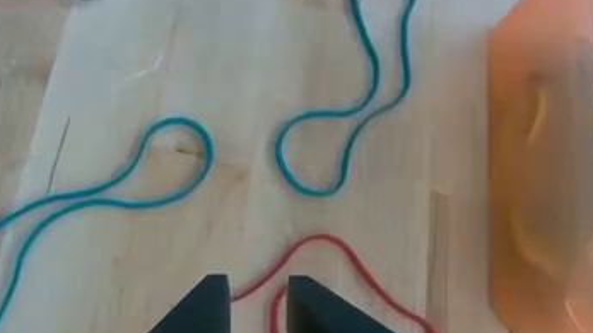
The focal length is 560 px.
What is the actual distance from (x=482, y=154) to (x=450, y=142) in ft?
0.06

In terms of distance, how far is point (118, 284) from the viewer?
200 mm

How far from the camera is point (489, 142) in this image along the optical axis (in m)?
0.29

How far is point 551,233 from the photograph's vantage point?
23.9 centimetres

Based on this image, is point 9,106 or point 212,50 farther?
point 212,50

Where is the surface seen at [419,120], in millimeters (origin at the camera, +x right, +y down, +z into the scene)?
(58, -22, 283)

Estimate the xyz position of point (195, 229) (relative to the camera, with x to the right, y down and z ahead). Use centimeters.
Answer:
(-4.1, 2.5, 21.9)

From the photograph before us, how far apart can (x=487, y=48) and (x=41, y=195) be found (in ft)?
0.79

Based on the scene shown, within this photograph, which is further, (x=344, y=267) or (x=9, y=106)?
(x=344, y=267)

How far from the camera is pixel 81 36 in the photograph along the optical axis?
227mm

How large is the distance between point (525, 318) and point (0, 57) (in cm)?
24.3

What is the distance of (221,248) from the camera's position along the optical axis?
0.724ft

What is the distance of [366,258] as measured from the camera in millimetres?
246

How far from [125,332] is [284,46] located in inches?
5.81

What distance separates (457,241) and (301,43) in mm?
117

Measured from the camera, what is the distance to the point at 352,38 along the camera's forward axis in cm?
28.4

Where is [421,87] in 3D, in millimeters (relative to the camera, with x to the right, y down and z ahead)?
(60, -38, 290)

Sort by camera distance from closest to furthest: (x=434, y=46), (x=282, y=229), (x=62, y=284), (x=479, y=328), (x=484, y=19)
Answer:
(x=62, y=284), (x=282, y=229), (x=479, y=328), (x=434, y=46), (x=484, y=19)

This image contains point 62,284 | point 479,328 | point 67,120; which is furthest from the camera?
point 479,328

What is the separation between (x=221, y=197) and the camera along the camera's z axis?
228 millimetres

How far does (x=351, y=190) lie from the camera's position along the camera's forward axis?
25.4cm

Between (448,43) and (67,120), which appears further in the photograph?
(448,43)

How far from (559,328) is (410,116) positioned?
0.11 m
